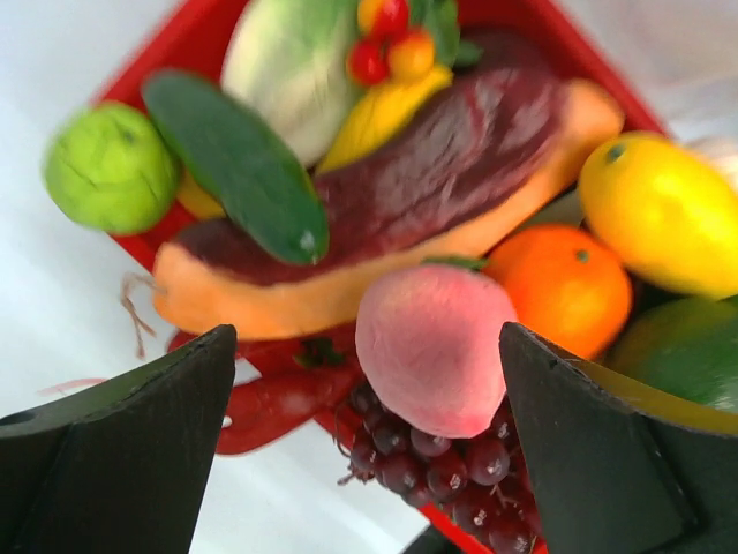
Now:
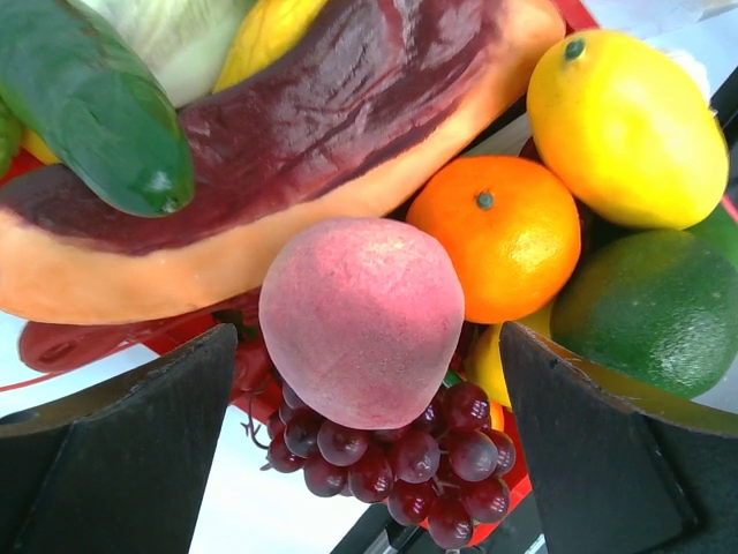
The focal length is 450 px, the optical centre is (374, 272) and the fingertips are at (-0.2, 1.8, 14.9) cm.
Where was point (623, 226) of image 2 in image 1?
[670, 292]
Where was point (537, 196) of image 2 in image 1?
[590, 262]
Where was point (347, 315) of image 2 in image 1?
[418, 337]
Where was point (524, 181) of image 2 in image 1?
[579, 249]
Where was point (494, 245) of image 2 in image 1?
[551, 298]
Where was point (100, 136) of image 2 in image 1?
[269, 206]
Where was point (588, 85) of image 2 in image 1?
[628, 180]
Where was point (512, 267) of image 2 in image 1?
[567, 317]
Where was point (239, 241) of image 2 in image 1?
[342, 281]
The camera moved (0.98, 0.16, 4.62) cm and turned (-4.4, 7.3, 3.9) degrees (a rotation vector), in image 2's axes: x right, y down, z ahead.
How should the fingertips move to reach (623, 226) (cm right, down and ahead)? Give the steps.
Same point in image 1: (670, 292)
Lens distortion: small
Corrected for the turn = (670, 292) rotated by (4.4, -7.3, -3.9) degrees = (594, 240)
Shift in x = 594 − 623 = -29 px
Pixels from centre = 594 − 374 = 220 px
Depth = (focal length × move right − pixels from centre × move ahead) ÷ shift = (450 × 0.98 − 220 × 4.62) ÷ (-29) = (441 − 1016.4) ÷ (-29) = -575.4 ÷ (-29) = 19.8 cm
Right of the camera = (x − centre x) × depth ÷ focal length = (623 − 374) × 19.8 ÷ 450 = 11.0 cm
Down from the camera = (y − centre y) × depth ÷ focal length = (226 − 272) × 19.8 ÷ 450 = -2.0 cm
From the fingertips = (right, down, depth) − fingertips = (11.0, -2.0, 19.8) − (-0.2, 1.8, 14.9) = (11.2, -3.8, 4.9) cm
Would the fingertips close on that exact spot? no
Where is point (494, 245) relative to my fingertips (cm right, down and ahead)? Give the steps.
Same point in image 1: (551, 298)
Lens distortion: small
Corrected for the turn = (551, 298) rotated by (4.4, -7.3, -3.9) degrees = (488, 253)
Shift in y = 253 − 245 = 8 px, too small to triangulate
Depth by eye ≈ 17.8 cm
Right of the camera = (x − centre x) × depth ÷ focal length = (494 − 374) × 17.8 ÷ 450 = 4.7 cm
Down from the camera = (y − centre y) × depth ÷ focal length = (245 − 272) × 17.8 ÷ 450 = -1.1 cm
From the fingertips = (right, down, depth) − fingertips = (4.7, -1.1, 17.8) − (-0.2, 1.8, 14.9) = (4.9, -2.9, 2.9) cm
Would the fingertips close on that exact spot? no
